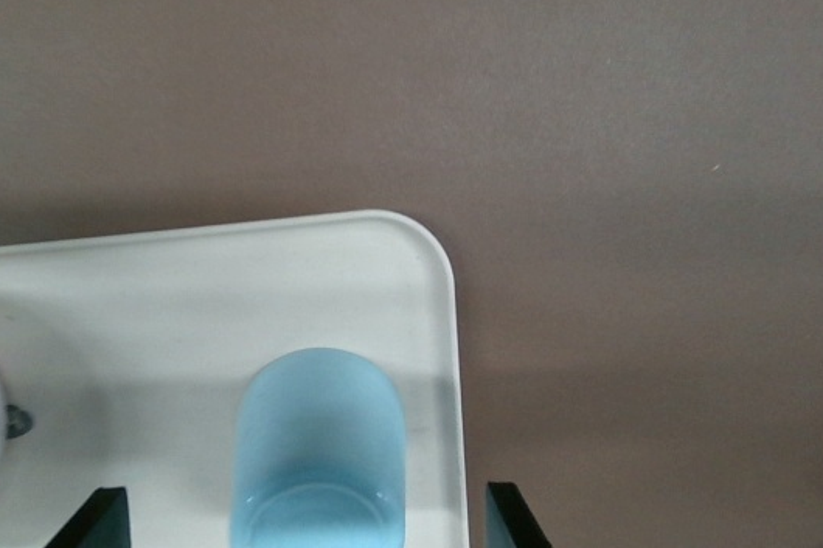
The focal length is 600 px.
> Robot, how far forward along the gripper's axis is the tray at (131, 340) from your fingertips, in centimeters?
9.5 centimeters
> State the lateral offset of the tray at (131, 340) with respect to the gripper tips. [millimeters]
left by 83 millimeters
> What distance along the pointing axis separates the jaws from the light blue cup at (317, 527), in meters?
0.015 meters
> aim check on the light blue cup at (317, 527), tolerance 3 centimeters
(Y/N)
Y
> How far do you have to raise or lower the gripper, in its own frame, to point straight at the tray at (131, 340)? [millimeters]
up by 23 millimeters
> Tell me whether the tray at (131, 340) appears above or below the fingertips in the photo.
above
